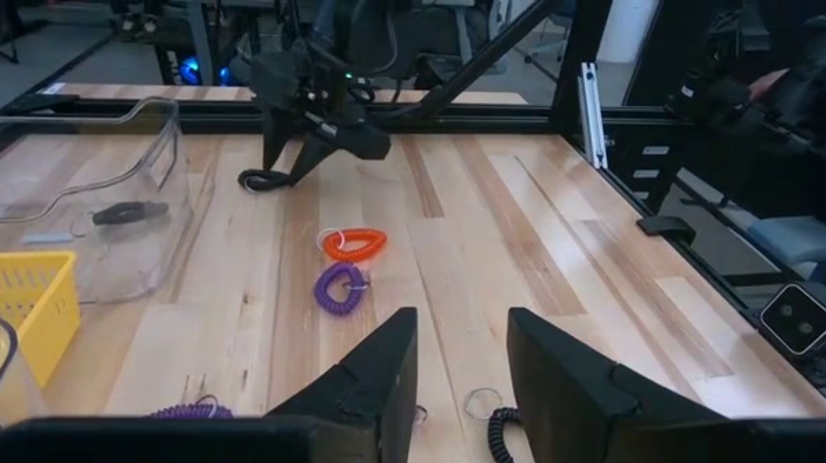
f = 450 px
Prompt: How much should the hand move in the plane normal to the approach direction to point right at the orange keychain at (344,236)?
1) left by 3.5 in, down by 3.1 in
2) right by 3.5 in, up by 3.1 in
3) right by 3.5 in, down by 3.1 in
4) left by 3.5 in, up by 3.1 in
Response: 1

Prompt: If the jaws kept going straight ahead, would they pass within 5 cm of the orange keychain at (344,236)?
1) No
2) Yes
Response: 1

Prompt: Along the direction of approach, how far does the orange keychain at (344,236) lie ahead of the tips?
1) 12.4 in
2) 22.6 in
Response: 1

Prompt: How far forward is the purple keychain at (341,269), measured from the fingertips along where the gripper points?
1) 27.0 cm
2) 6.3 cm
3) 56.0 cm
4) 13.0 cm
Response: 1

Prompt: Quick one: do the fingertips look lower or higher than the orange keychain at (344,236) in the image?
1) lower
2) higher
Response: 1

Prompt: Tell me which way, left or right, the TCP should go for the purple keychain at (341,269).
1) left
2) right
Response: 1

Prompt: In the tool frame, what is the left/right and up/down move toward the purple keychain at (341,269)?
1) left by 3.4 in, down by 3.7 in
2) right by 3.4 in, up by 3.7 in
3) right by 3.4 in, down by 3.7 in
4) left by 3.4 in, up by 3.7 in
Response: 1

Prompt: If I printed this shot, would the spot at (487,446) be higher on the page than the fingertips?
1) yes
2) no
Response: 2

